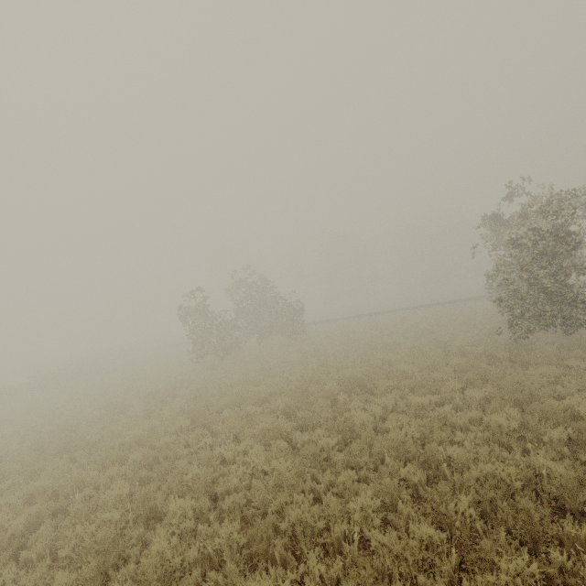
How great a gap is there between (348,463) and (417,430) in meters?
1.89

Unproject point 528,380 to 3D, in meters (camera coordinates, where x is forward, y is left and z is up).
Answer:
(8.56, -6.89, -2.56)

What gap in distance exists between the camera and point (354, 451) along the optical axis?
6484mm

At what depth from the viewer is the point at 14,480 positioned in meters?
8.05

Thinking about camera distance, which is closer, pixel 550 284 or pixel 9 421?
pixel 550 284

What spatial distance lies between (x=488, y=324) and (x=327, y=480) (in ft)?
55.5

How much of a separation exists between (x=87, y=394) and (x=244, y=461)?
15277 mm

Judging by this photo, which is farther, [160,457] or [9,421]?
[9,421]

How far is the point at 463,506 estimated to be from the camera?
432 centimetres

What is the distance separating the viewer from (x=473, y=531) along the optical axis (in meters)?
4.32

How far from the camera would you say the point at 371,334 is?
68.4 ft

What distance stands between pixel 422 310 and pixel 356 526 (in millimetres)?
26860

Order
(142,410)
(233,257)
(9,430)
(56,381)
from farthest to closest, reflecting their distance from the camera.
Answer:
(233,257)
(56,381)
(9,430)
(142,410)

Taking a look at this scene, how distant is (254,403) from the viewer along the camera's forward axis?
1105 cm

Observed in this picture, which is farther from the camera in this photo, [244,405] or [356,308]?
[356,308]

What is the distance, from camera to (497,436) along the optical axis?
653 centimetres

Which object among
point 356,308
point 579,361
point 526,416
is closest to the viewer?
point 526,416

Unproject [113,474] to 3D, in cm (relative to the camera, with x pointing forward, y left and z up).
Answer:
(723, 444, -449)

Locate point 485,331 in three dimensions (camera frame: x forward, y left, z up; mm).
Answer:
(16344, -10751, -2171)
